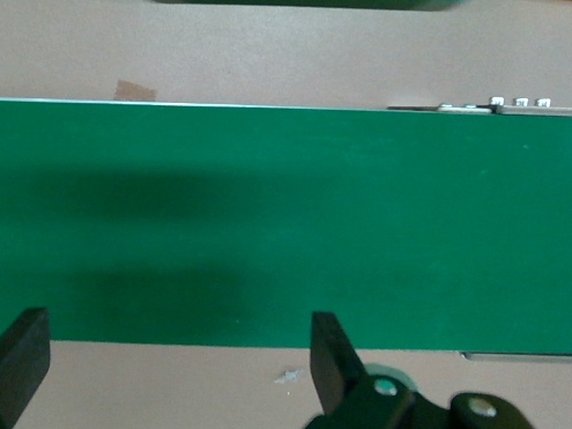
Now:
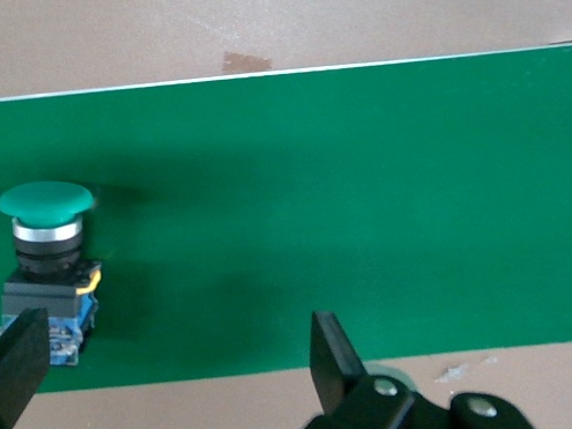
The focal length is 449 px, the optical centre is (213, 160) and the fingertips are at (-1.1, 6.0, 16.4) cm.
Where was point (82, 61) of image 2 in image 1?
[3, 73]
